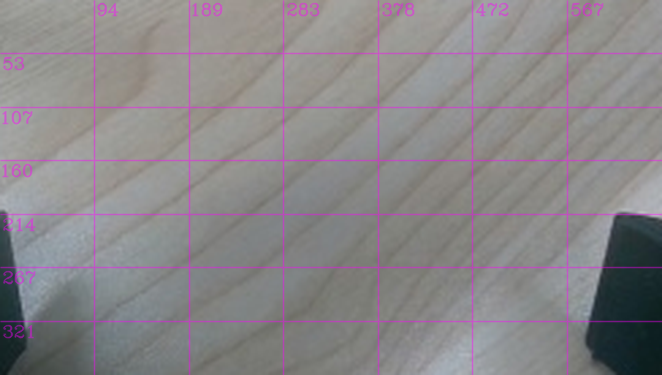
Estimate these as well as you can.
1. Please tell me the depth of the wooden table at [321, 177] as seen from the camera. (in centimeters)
approximately 7.0 centimetres
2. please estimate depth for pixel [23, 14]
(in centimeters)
approximately 7.6 centimetres
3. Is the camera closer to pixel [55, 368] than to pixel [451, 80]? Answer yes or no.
yes
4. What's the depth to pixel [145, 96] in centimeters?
approximately 7.2 centimetres
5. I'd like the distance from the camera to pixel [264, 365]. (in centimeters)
approximately 5.9 centimetres
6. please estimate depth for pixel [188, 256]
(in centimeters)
approximately 6.3 centimetres
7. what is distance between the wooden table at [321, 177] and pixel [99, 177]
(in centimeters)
approximately 2.6 centimetres
